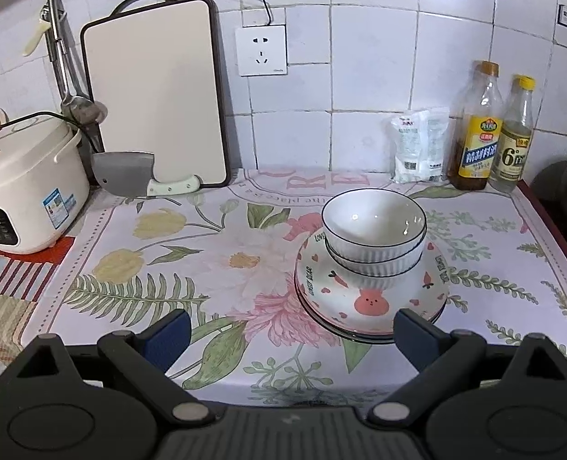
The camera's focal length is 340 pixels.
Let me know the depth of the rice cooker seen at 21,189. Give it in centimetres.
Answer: 45.2
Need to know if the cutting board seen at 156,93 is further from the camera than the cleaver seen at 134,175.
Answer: No
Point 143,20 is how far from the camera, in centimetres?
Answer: 47.4
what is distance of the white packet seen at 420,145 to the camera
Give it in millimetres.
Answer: 612
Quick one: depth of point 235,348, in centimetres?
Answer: 43.5
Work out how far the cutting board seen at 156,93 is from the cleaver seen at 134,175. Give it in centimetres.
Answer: 18.3
